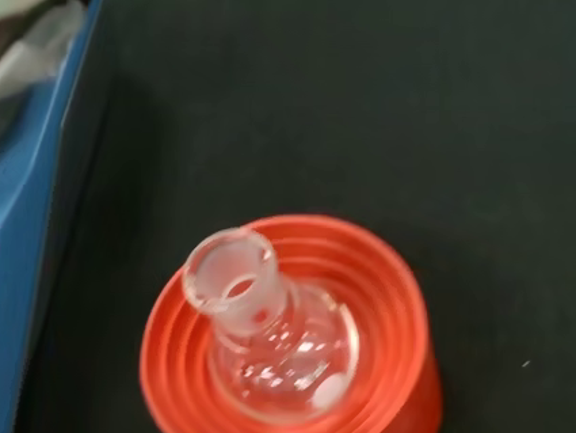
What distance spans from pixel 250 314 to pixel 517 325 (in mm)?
118

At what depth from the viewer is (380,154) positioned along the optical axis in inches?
14.22

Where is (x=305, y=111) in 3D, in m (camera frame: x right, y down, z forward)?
(0.008, -0.048, 0.386)

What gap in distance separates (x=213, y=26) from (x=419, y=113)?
13.1cm

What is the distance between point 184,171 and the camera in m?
0.38

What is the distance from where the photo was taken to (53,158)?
0.34m

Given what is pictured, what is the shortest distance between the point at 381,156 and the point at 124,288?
12.4cm

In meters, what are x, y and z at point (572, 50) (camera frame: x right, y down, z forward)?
(0.122, -0.071, 0.369)

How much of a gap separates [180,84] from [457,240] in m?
0.17

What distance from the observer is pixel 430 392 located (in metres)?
0.27

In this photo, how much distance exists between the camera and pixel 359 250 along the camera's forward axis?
278mm

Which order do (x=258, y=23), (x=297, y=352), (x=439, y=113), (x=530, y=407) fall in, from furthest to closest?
1. (x=258, y=23)
2. (x=439, y=113)
3. (x=530, y=407)
4. (x=297, y=352)

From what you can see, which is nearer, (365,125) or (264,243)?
(264,243)

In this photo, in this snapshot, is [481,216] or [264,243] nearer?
[264,243]

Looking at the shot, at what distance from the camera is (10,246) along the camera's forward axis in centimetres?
30.6

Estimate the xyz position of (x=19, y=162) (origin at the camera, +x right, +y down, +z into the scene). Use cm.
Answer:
(-10.7, -2.2, 32.7)

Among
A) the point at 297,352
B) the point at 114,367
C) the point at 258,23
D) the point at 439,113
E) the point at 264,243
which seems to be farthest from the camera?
the point at 258,23

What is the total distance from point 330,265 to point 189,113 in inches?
5.97

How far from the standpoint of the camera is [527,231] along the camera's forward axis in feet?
1.06

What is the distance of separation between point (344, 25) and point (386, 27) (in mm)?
21

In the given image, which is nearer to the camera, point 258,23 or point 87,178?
point 87,178

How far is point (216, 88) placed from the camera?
1.345ft

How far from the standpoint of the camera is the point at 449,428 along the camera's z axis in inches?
11.16
